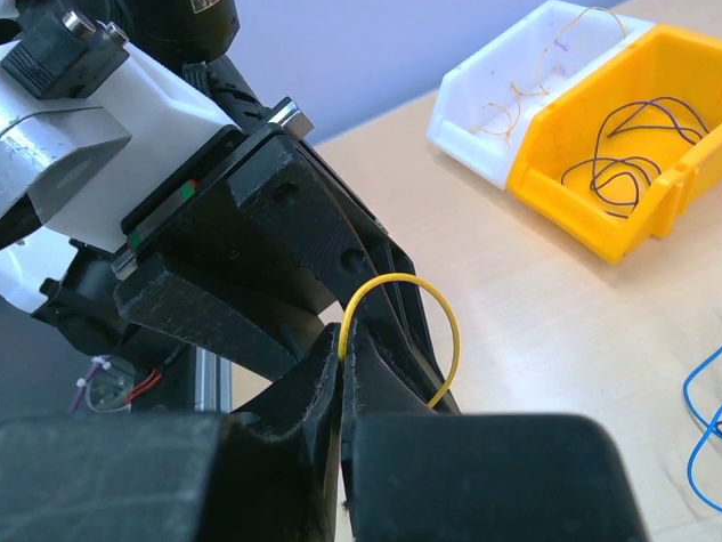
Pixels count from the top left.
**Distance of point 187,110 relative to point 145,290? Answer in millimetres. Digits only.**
54

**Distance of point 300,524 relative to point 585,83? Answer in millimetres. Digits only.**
398

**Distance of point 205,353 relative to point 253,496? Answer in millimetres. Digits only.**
430

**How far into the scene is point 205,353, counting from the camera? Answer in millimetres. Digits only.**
441

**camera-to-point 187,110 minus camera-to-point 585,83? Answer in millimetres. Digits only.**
-231

